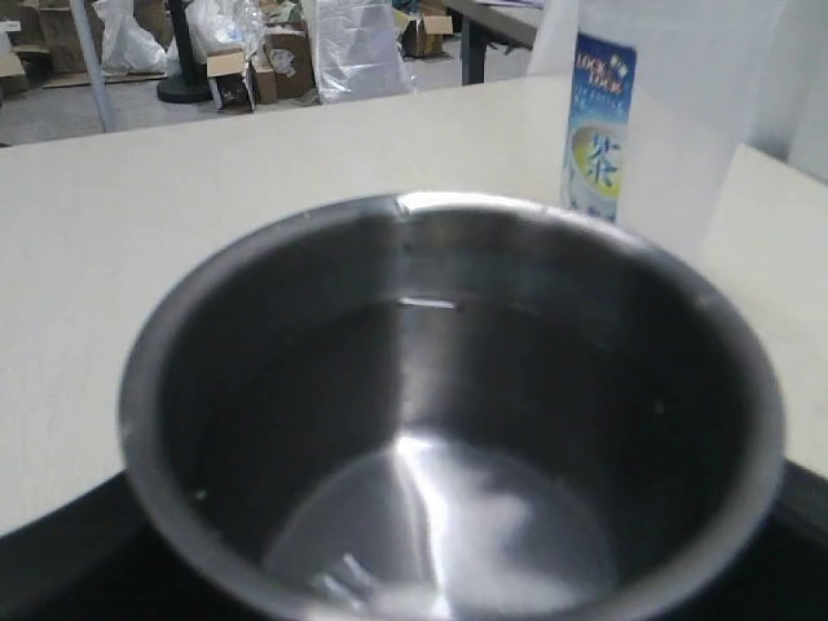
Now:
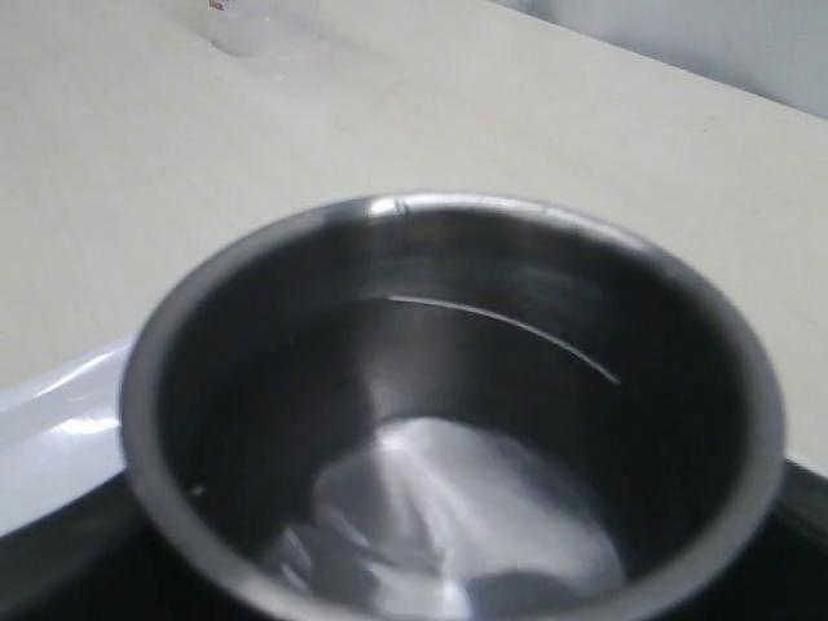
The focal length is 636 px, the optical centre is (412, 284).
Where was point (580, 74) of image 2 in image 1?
out of view
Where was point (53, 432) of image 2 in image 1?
out of view
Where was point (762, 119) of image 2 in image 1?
out of view
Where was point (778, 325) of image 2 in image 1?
out of view
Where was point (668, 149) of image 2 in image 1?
out of view
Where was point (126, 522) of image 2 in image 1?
on the gripper
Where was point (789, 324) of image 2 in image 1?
out of view
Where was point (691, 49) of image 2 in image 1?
out of view
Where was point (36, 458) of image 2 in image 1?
out of view
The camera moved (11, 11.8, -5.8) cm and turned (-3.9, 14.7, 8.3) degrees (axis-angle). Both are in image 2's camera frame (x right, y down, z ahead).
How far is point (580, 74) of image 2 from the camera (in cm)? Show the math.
Same point in image 1: out of view, so can't triangulate
Estimated depth ≈ 38.7 cm
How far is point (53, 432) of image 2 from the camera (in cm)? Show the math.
Same point in image 1: out of view, so can't triangulate
Estimated depth ≈ 17.2 cm
